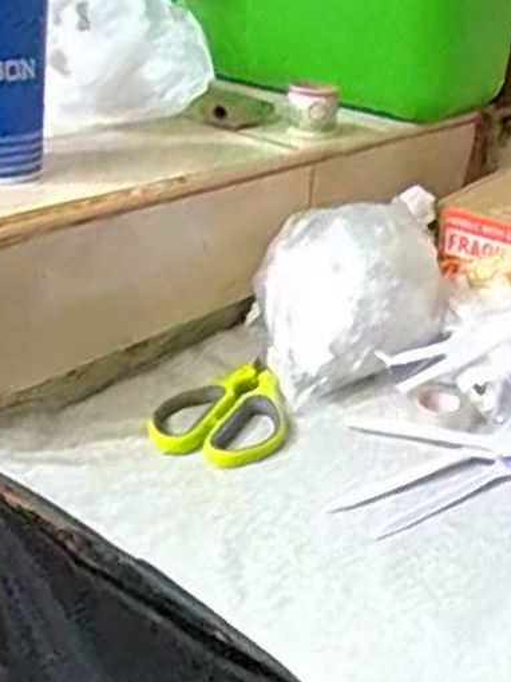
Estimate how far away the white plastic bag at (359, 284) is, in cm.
62.4
